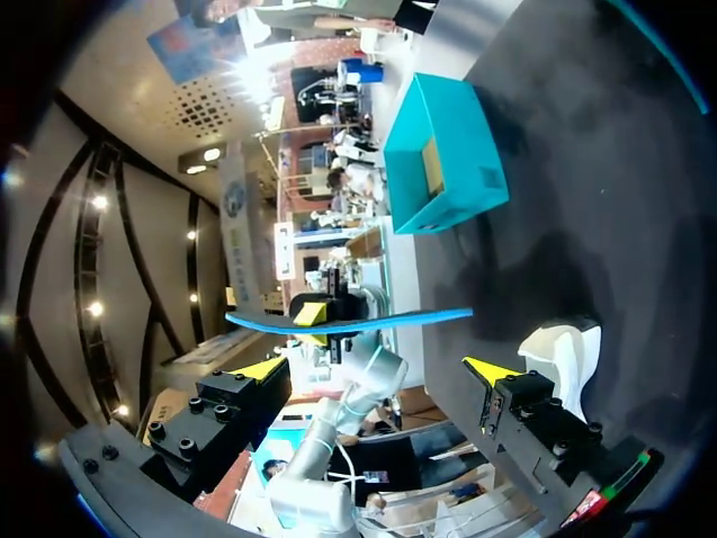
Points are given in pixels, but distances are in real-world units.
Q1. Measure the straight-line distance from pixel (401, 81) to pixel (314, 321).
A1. It's about 382.9 centimetres.

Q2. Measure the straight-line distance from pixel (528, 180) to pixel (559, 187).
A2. It's about 7.2 centimetres.

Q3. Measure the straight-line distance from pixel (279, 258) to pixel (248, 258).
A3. It's about 93.6 centimetres.

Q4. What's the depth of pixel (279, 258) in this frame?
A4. Roughly 651.0 centimetres from the viewpoint.

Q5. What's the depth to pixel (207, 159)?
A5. The depth is 514.3 centimetres.

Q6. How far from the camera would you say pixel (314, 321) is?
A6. Its depth is about 24.4 centimetres.

